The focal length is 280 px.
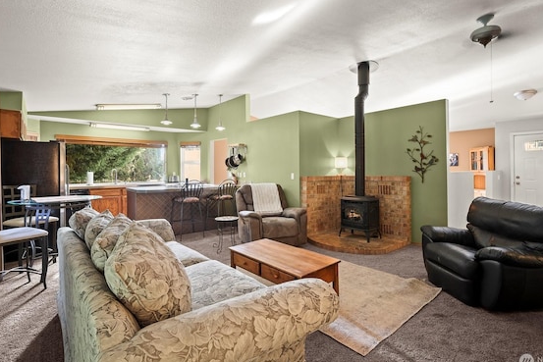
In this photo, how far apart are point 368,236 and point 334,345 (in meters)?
2.66

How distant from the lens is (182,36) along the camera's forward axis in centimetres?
278

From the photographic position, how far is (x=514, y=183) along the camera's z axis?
6549 mm

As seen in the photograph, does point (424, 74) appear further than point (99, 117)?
No

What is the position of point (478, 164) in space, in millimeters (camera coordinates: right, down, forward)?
(5870, -483, 7779)

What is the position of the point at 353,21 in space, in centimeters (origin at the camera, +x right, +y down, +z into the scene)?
(85, -164, 278)

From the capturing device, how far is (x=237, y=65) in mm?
3857

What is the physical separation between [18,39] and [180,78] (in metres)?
1.97

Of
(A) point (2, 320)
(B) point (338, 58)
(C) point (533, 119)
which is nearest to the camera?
(A) point (2, 320)

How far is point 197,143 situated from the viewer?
24.7 feet

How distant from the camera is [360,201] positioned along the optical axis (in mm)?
4466

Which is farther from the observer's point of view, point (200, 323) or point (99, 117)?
point (99, 117)

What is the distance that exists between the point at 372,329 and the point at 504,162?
22.8 ft

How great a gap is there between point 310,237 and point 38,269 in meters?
3.72

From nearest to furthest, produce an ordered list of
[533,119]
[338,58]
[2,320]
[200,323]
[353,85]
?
1. [200,323]
2. [2,320]
3. [338,58]
4. [353,85]
5. [533,119]

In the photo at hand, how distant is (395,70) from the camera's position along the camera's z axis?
430 centimetres

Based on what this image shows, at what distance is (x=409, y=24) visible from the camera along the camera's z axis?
2.87 m

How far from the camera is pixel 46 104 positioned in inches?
193

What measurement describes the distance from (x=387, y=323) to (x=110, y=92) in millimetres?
4910

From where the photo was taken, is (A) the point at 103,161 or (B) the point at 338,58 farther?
(A) the point at 103,161

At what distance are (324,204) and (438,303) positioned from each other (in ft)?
9.46

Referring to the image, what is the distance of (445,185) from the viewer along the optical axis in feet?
13.9

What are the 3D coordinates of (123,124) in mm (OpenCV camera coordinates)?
(-3317, -1288, 6312)
